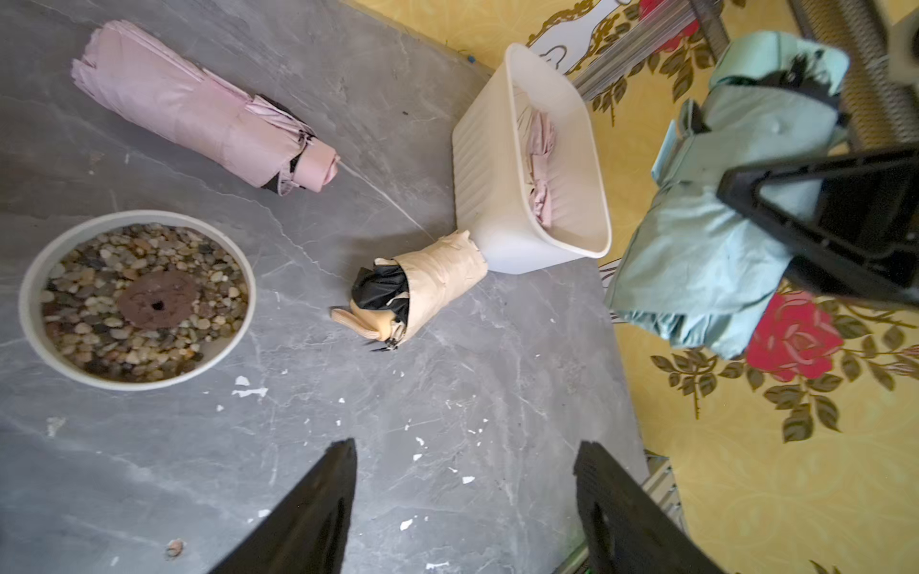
In the pointing direction, the distance still to close between the jaws and the white storage box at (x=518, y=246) is 27.1 cm.
In the pointing direction, the distance still to close between the jaws and the pink umbrella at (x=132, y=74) is 19.6 cm.
To line up with the pink umbrella, the gripper must shift left.
In the eye-in-hand camera, the up/down gap between the gripper's aim and the pink umbrella is 10.6 cm up.
